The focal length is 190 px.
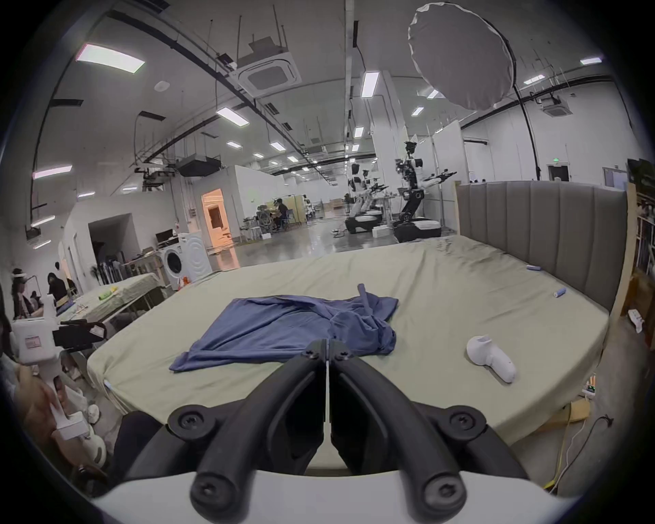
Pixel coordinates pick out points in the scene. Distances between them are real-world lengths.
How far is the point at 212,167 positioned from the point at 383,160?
6278mm

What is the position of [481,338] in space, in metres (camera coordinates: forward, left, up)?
(0.300, -0.320, -0.158)

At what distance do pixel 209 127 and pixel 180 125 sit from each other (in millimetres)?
1314

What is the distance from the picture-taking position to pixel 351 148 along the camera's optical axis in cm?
744.5

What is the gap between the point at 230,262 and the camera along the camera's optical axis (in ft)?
13.623

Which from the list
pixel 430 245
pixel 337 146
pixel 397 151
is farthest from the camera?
pixel 337 146

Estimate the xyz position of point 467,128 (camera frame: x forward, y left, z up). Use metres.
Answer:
(6.187, -6.674, 6.384)

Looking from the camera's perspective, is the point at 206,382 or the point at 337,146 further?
the point at 337,146

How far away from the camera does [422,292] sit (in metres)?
0.590

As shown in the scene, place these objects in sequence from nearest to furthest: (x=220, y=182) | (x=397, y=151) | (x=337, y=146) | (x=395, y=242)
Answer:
(x=395, y=242) → (x=397, y=151) → (x=220, y=182) → (x=337, y=146)

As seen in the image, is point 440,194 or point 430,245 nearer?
point 430,245

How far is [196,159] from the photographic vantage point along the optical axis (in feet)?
16.359

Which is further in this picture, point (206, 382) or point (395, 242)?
point (395, 242)

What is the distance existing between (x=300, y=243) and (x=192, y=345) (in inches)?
162.43

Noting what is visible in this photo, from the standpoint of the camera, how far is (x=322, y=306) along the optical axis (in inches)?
22.39

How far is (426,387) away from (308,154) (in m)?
9.111

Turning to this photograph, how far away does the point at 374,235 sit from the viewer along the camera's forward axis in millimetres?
3607

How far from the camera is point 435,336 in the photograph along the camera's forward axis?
1.274 ft

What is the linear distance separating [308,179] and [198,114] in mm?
5223

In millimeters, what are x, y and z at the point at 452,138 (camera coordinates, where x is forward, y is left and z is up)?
(2100, -1862, 1838)

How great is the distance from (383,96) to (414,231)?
5600 millimetres

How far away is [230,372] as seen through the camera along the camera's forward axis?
1.236ft

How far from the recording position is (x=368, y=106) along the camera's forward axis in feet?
16.532
